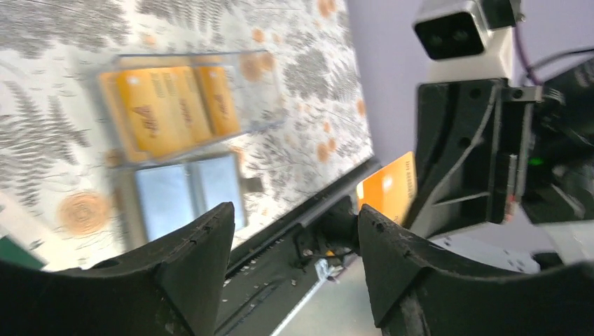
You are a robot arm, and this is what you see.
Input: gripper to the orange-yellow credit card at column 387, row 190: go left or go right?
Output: The answer is right.
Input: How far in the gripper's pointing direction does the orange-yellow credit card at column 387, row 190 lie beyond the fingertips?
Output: Approximately 2.2 centimeters.
